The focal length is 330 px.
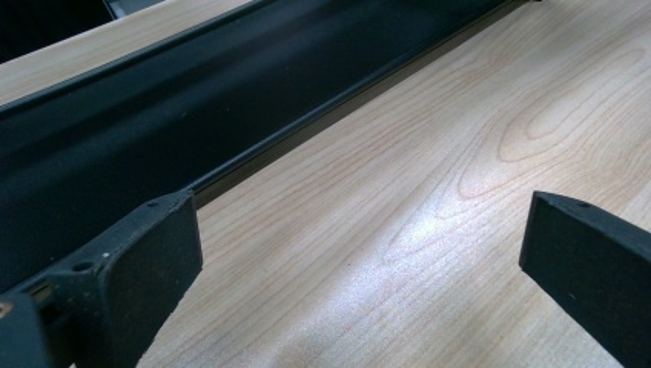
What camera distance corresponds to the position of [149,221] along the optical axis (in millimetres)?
77

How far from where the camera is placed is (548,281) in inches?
3.37

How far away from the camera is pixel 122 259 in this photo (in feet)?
0.216

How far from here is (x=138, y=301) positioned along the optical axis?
0.071 metres

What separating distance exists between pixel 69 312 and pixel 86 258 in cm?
1.0

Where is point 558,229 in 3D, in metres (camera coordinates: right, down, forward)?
(0.055, 0.011, 0.079)

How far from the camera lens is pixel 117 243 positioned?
0.069 meters

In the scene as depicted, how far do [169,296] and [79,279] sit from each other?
0.025 metres

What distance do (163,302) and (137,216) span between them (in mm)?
22

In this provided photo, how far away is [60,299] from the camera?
0.061 metres

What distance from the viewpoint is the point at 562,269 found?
80 millimetres

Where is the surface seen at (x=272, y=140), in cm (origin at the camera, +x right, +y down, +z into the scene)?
(-3.9, -3.2, 24.3)

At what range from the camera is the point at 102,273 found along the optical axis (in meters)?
0.061

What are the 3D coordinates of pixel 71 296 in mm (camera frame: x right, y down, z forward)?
(-47, 21, 61)

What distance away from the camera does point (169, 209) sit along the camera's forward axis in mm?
83
